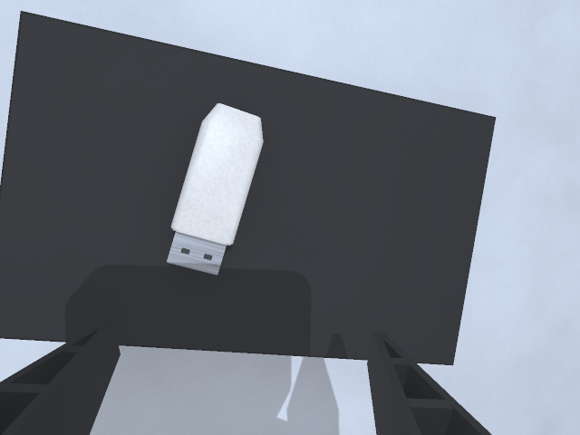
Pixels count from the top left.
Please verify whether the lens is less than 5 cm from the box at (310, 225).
no
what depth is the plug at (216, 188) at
10.7 cm
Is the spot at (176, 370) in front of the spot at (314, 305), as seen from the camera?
no
